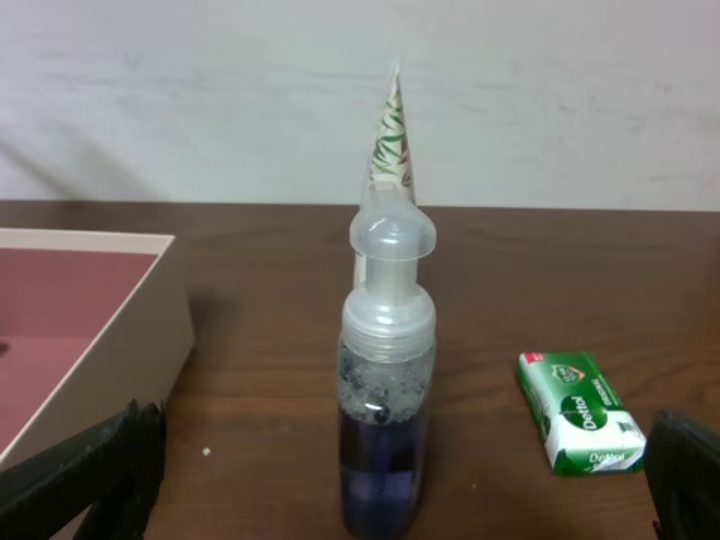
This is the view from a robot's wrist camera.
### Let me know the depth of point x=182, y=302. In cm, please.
35.4 centimetres.

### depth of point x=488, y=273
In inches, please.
18.9 inches.

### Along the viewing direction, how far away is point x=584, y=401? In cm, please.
29.2 centimetres.

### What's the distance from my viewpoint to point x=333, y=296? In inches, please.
17.4 inches.

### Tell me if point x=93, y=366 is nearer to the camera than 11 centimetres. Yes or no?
No.

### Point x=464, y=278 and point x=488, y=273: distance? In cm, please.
2.7 centimetres.

